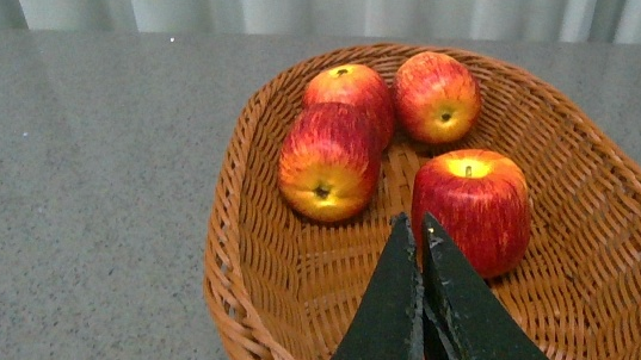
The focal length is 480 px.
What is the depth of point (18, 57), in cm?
56.6
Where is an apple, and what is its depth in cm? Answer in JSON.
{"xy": [473, 190], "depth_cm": 24.0}
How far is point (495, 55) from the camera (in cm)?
59.7
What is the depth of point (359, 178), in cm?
28.3
